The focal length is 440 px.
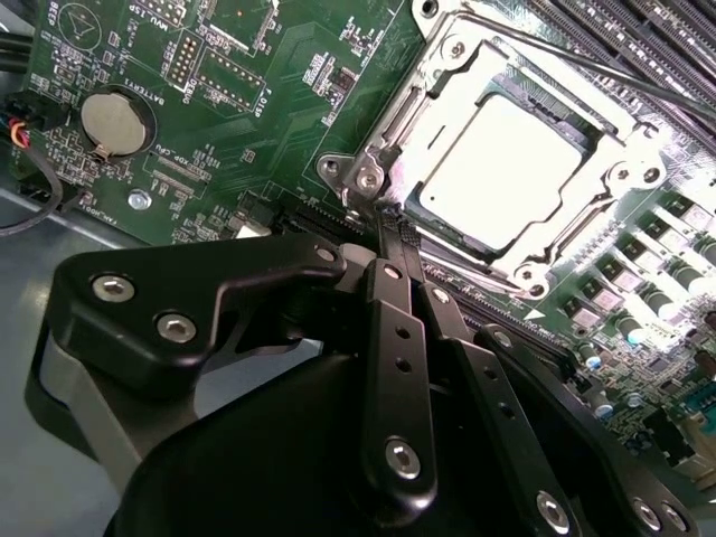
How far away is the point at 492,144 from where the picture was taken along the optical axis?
0.138m

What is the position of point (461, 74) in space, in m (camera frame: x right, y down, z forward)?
(0.031, -0.056, 0.129)

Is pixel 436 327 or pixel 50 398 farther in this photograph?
pixel 436 327

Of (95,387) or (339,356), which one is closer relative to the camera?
(95,387)

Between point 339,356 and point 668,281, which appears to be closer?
point 339,356

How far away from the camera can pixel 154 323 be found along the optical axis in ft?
0.229

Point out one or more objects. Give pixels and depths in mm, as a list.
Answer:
- cpu cover [449,77]: 130 mm
- coin battery [113,120]: 138 mm
- thin locking lever rod [604,68]: 132 mm

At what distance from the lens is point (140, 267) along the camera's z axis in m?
0.079

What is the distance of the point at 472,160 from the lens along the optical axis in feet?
0.462

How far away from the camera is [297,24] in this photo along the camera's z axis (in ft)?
0.422

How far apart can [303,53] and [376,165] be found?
0.040 m

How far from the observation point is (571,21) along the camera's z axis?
125mm

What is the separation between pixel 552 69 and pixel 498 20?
2.2 centimetres

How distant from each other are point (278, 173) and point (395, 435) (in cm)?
10.8

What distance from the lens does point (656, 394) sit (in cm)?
20.5

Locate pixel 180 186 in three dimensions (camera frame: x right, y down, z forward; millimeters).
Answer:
(-62, -28, 155)

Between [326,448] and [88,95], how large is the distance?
0.135 m

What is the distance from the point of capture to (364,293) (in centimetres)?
10.9
